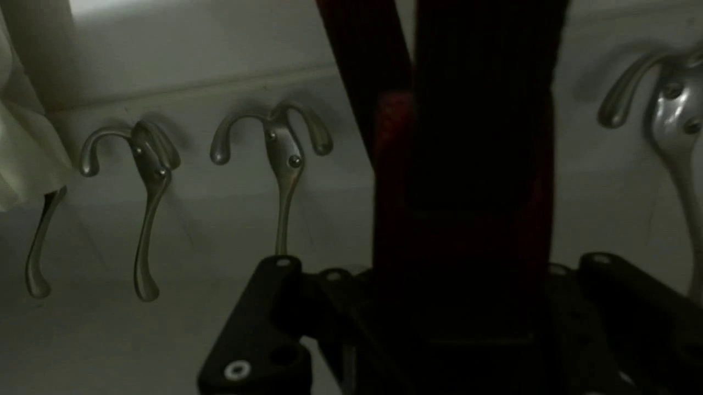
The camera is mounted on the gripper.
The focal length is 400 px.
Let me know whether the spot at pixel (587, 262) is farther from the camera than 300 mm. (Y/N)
N.
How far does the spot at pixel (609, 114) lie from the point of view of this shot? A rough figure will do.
The spot at pixel (609, 114) sits about 166 mm away.
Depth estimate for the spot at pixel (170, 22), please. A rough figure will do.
It's 229 mm away.
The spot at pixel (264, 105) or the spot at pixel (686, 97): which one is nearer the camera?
It's the spot at pixel (686, 97).
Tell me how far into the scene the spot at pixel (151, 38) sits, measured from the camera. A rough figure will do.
236 mm or so.
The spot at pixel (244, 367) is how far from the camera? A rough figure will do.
Looks like 85 mm.
